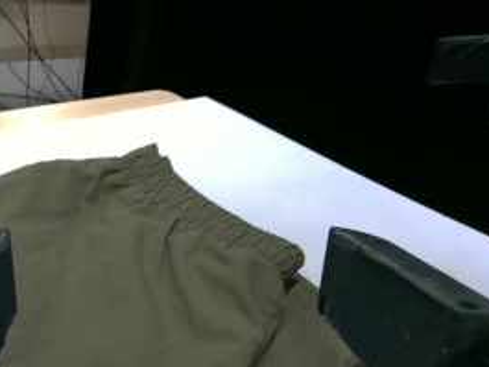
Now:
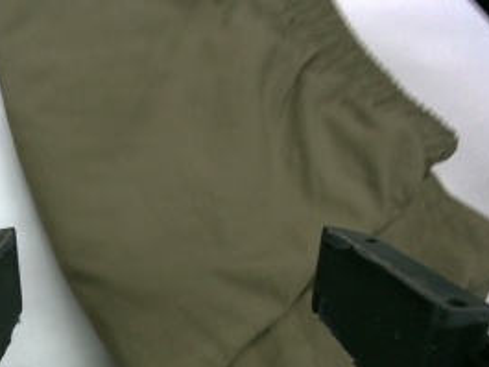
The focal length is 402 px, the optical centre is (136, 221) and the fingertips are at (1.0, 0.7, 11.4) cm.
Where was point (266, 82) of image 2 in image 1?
[142, 253]
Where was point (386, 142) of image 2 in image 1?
[242, 272]
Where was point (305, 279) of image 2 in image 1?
out of view
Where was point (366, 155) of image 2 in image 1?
[231, 287]
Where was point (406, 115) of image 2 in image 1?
[253, 246]
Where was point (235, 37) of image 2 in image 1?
[111, 227]
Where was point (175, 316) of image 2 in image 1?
out of view
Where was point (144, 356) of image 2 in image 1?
out of view
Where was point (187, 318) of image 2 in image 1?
out of view
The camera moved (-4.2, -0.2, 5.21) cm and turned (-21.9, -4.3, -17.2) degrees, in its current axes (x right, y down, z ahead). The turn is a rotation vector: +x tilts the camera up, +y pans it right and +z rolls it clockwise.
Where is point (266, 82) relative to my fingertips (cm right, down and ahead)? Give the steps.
Same point in image 1: (142, 253)
Lens distortion: small
With the camera's turn undone = (142, 253) rotated by (21.9, 4.3, 17.2) degrees = (187, 103)
Shift in x = 187 - 266 = -79 px
Pixels from centre = 187 - 136 = 51 px
Depth = (focal length * move right - pixels from centre * move ahead) / shift = (402 * (-4.2) - 51 * 5.21) / (-79) = (-1688.4 - 265.71) / (-79) = -1954.11 / (-79) = 24.7 cm
Right of the camera = (x - centre x) * depth / focal length = (266 - 136) * 24.7 / 402 = 8.0 cm
Down from the camera = (y - centre y) * depth / focal length = (82 - 221) * 24.7 / 402 = -8.5 cm
From the fingertips = (right, down, depth) - fingertips = (8.0, -8.5, 24.7) - (1.0, 0.7, 11.4) = (7.0, -9.2, 13.3) cm
Between the fingers? no
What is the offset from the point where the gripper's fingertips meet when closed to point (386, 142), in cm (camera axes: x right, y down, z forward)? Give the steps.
Same point in image 1: (242, 272)
Lens distortion: small
With the camera's turn undone = (242, 272) rotated by (21.9, 4.3, 17.2) degrees = (279, 153)
Shift in x = 279 - 386 = -107 px
Pixels from centre = 279 - 136 = 143 px
Depth = (focal length * move right - pixels from centre * move ahead) / shift = (402 * (-4.2) - 143 * 5.21) / (-107) = (-1688.4 - 745.03) / (-107) = -2433.43 / (-107) = 22.7 cm
Right of the camera = (x - centre x) * depth / focal length = (386 - 136) * 22.7 / 402 = 14.1 cm
Down from the camera = (y - centre y) * depth / focal length = (142 - 221) * 22.7 / 402 = -4.5 cm
From the fingertips = (right, down, depth) - fingertips = (14.1, -4.5, 22.7) - (1.0, 0.7, 11.4) = (13.1, -5.2, 11.3) cm
Between the fingers? no
